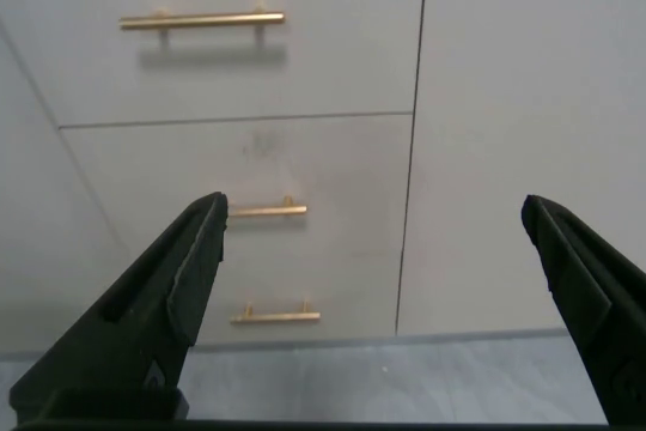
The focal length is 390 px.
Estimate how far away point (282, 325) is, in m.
0.767
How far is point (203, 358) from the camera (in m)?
0.805
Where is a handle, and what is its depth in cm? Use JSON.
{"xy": [306, 316], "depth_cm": 70.1}
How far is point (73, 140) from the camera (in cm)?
46.5
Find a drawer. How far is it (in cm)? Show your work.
Location: (328, 64)
Opposite edges: (25, 62), (415, 62)
Span in pixels = 415 - 25 = 390 px
True span: about 41.2 cm
Distance from the camera = focal length * true span / span in pixels = 390 * 41.2 / 390 = 41.2 cm
